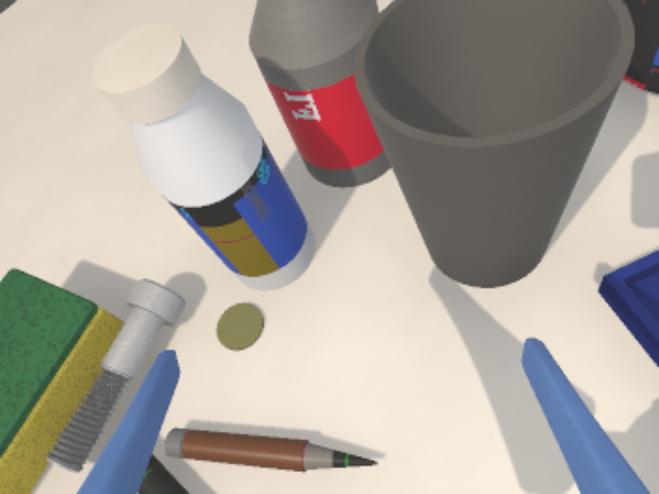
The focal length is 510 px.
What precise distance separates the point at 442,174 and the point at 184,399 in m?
0.155

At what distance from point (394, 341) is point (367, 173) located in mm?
86

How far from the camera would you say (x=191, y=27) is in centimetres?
37.5

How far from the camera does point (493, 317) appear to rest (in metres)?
0.210

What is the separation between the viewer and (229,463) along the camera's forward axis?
201mm

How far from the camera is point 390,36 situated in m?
0.165

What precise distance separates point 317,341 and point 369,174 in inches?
3.45

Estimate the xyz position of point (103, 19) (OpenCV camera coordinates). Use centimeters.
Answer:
(-18.1, -18.2, 41.3)

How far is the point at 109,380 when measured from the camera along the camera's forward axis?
0.222 m

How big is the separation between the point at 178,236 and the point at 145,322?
0.198ft

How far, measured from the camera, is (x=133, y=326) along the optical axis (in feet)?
0.754

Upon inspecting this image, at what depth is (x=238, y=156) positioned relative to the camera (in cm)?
17.7

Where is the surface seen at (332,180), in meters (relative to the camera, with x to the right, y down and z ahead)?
(0.001, -0.034, 0.261)

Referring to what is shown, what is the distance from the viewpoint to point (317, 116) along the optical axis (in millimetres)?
221
